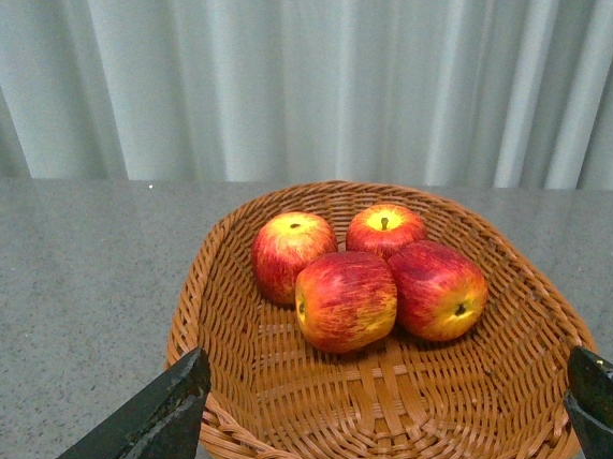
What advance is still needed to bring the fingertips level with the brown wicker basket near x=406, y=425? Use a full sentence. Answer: Along the gripper's pointing direction, the brown wicker basket near x=406, y=425 lies ahead of the fingertips by 9.2 centimetres.
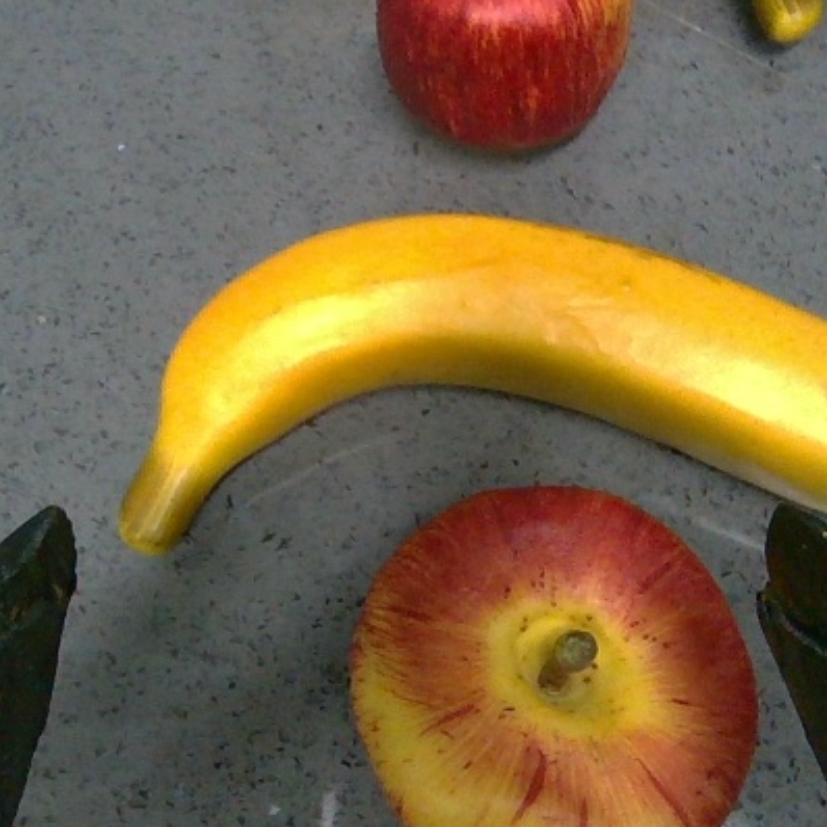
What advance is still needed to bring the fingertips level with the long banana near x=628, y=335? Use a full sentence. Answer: Along the gripper's pointing direction, the long banana near x=628, y=335 lies ahead of the fingertips by 7.6 centimetres.
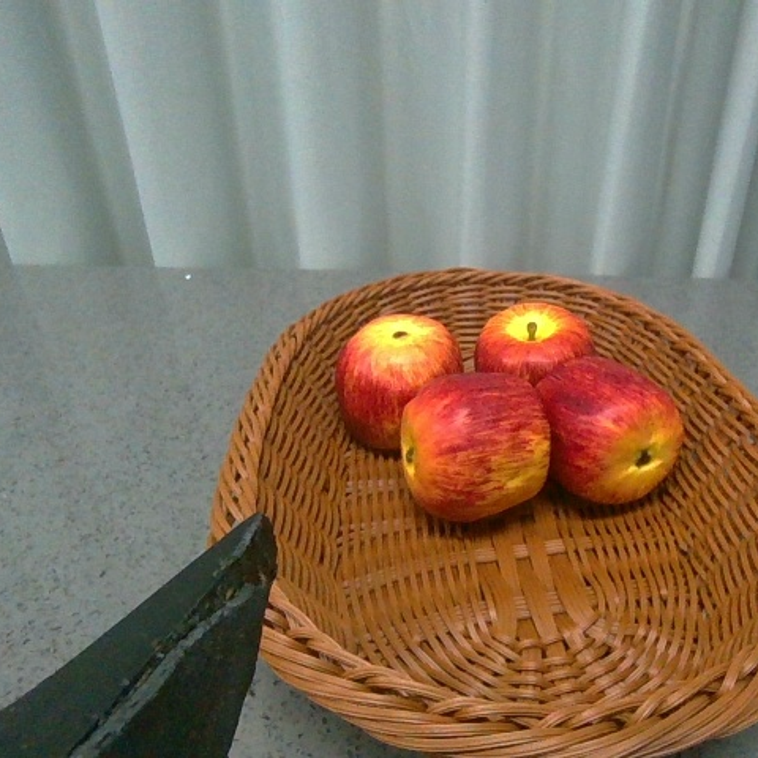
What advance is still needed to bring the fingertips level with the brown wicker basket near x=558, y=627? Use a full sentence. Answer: Along the gripper's pointing direction, the brown wicker basket near x=558, y=627 lies ahead of the fingertips by 9.2 centimetres.
